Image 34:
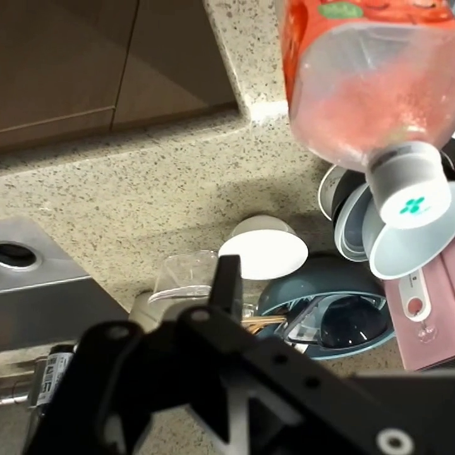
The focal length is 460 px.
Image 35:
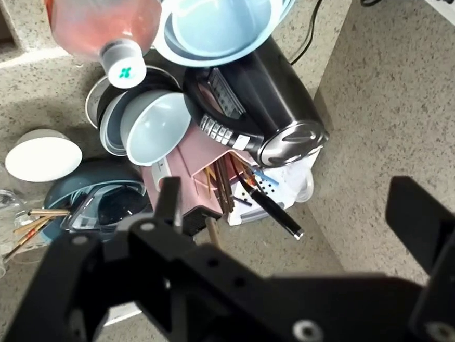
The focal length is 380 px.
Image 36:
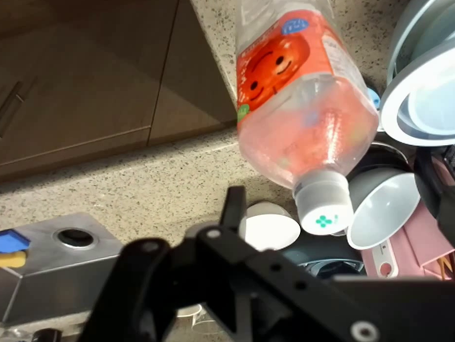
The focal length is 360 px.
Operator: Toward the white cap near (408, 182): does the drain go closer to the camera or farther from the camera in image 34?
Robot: closer
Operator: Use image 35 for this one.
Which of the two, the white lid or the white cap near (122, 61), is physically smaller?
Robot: white cap
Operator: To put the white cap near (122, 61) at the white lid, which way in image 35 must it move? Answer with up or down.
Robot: down
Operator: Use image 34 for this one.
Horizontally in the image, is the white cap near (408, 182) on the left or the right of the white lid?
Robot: right
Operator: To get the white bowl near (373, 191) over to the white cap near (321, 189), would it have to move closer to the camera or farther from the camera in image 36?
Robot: closer
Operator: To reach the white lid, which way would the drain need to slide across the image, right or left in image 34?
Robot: right
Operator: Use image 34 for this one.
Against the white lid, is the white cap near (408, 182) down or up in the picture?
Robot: up
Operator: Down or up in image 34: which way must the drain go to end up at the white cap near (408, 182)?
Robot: up
